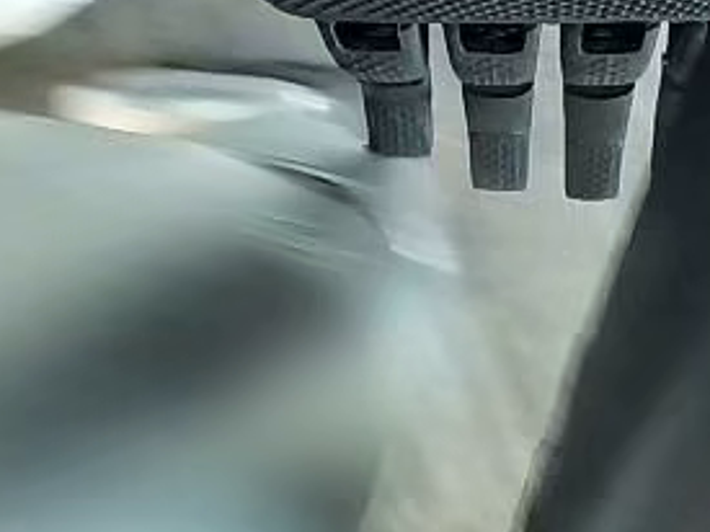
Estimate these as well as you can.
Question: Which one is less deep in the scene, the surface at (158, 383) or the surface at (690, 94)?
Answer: surface at (690, 94)

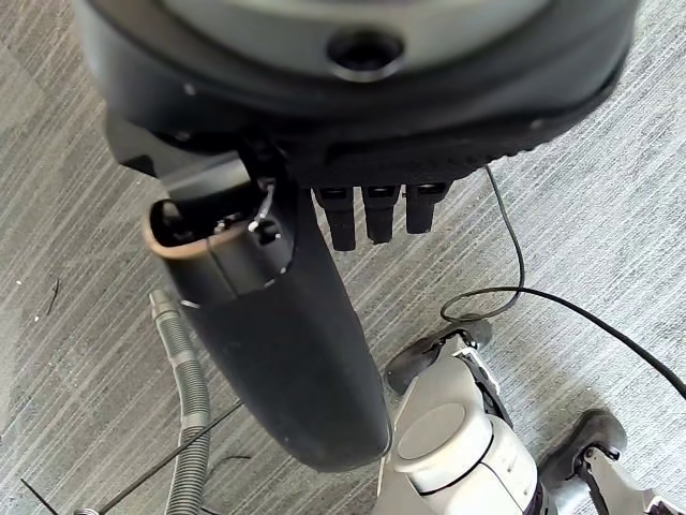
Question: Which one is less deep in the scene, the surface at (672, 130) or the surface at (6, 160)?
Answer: surface at (672, 130)

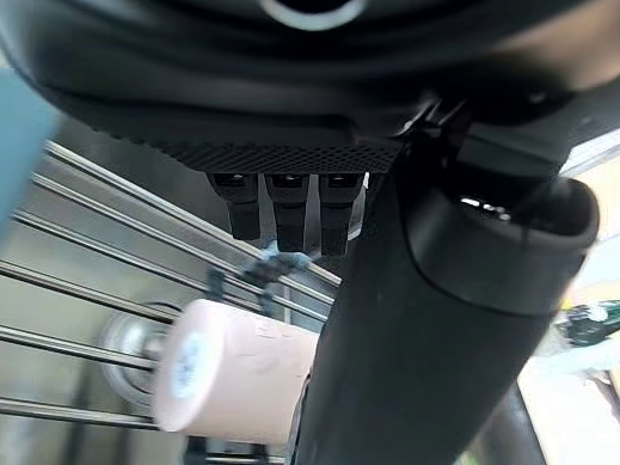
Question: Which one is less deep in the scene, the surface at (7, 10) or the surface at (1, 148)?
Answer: surface at (7, 10)

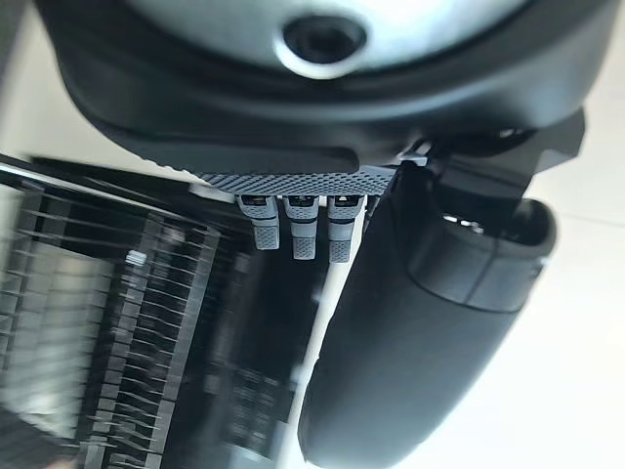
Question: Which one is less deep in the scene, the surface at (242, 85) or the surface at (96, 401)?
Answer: surface at (242, 85)

